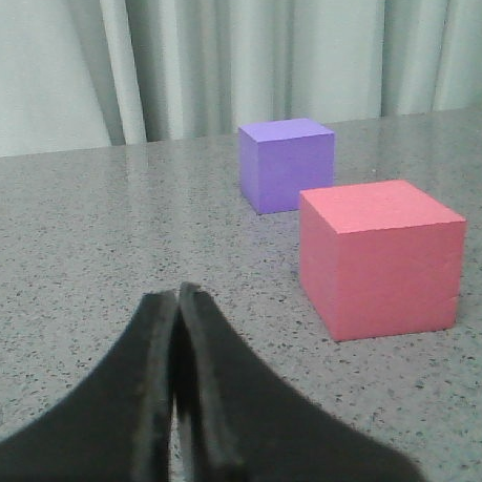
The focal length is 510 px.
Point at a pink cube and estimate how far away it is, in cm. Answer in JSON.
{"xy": [382, 245], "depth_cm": 23.5}
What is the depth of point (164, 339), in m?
0.091
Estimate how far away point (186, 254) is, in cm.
35.2
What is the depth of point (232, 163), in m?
0.539
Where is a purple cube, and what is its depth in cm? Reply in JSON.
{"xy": [287, 155], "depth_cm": 39.1}
